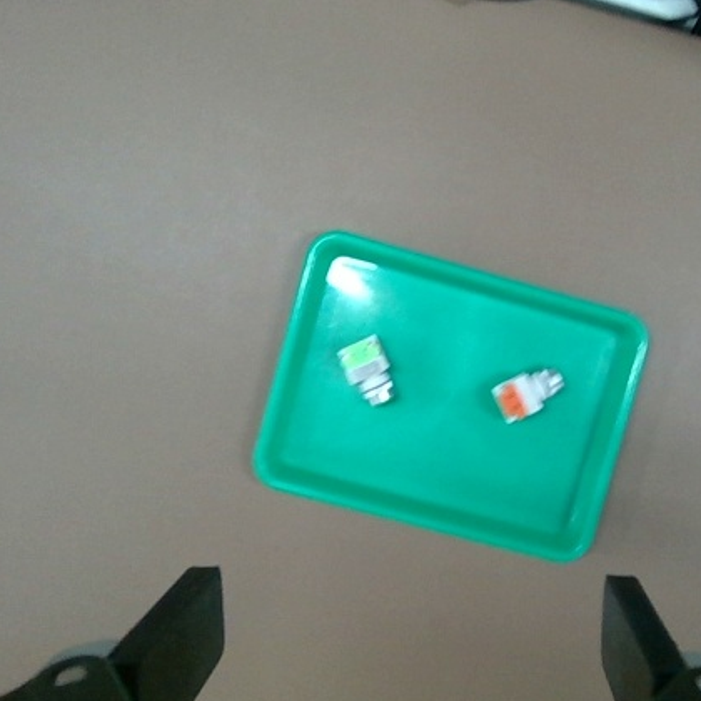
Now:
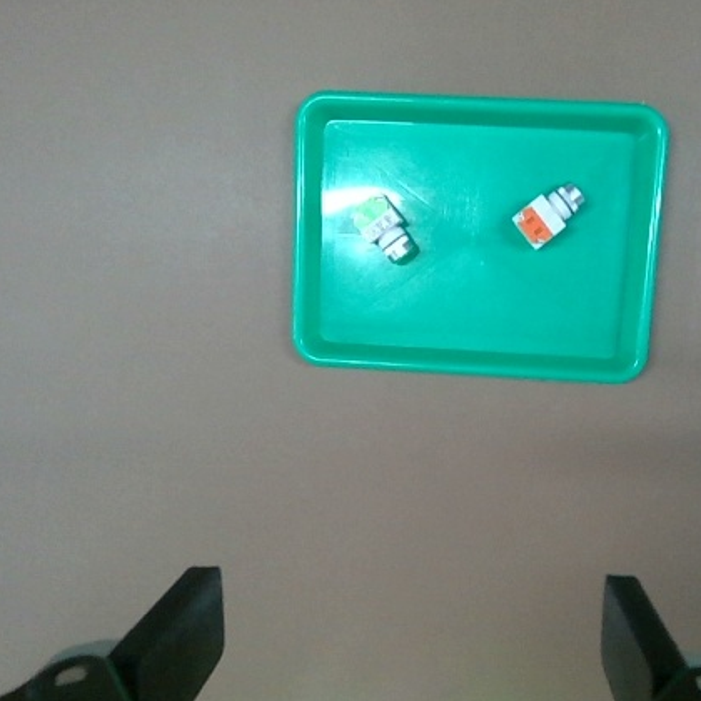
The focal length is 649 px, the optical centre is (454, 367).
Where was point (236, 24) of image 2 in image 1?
[270, 146]
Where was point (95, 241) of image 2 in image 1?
[69, 316]
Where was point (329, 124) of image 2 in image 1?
[337, 261]
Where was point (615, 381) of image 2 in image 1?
[557, 560]
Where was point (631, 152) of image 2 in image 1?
[612, 352]
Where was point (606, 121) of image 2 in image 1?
[596, 320]
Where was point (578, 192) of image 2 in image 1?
[559, 378]
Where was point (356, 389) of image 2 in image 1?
[304, 518]
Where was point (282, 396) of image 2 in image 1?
[227, 510]
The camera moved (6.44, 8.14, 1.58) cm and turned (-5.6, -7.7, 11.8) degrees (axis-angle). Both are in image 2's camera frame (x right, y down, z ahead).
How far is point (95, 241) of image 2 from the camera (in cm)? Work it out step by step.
Same point in image 1: (69, 316)
Lens distortion: small
Corrected for the turn = (69, 316) rotated by (5.6, 7.7, -11.8) degrees = (168, 324)
Parallax in y = 324 - 241 = 83 px
Pixels from centre = 324 - 367 = -43 px
Depth = (focal length * move down - pixels from centre * move ahead) / parallax = (649 * 8.14 - (-43) * 1.58) / 83 = (5282.86 - (-67.94)) / 83 = 5350.8 / 83 = 64.5 cm
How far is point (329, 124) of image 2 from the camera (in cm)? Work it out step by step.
Same point in image 1: (337, 261)
Lens distortion: small
Corrected for the turn = (337, 261) rotated by (5.6, 7.7, -11.8) degrees = (398, 215)
Parallax in y = 215 - 124 = 91 px
Pixels from centre = 215 - 367 = -152 px
Depth = (focal length * move down - pixels from centre * move ahead) / parallax = (649 * 8.14 - (-152) * 1.58) / 91 = (5282.86 - (-240.16)) / 91 = 5523.02 / 91 = 60.7 cm
